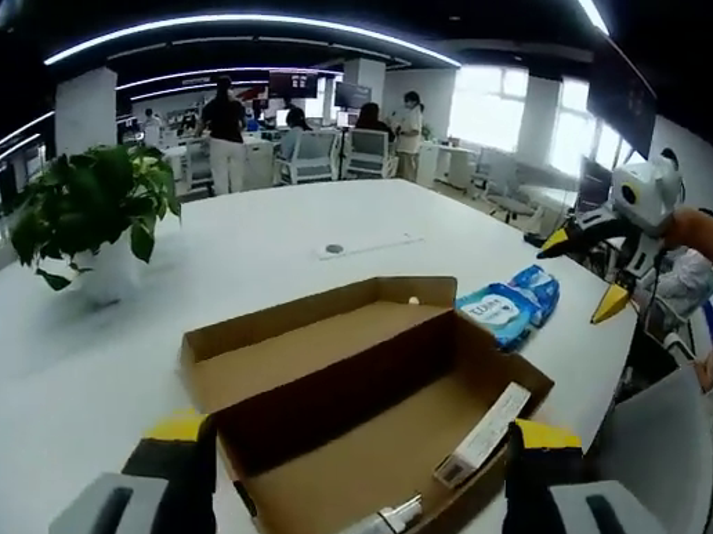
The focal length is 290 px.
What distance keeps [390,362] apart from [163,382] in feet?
0.942

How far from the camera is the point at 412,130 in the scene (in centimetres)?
320.8

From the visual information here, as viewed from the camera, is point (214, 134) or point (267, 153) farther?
point (267, 153)

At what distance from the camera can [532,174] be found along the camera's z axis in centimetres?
384.6

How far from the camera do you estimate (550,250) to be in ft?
0.916

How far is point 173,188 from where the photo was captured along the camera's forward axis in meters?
0.461

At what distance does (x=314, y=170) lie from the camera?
2.695 m

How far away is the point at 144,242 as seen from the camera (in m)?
0.363

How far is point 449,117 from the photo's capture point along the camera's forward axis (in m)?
4.794

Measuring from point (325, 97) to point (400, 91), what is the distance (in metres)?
1.603

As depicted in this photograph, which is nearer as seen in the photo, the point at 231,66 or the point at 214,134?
the point at 214,134

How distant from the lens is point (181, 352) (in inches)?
9.71

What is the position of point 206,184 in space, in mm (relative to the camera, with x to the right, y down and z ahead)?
(-1572, -892, 2689)

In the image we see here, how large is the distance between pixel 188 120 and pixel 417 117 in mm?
4490

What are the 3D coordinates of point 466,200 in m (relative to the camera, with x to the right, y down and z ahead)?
(1.581, -0.978, 3.939)

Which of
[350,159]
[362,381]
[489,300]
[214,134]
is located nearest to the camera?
[362,381]

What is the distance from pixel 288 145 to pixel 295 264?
2366 mm
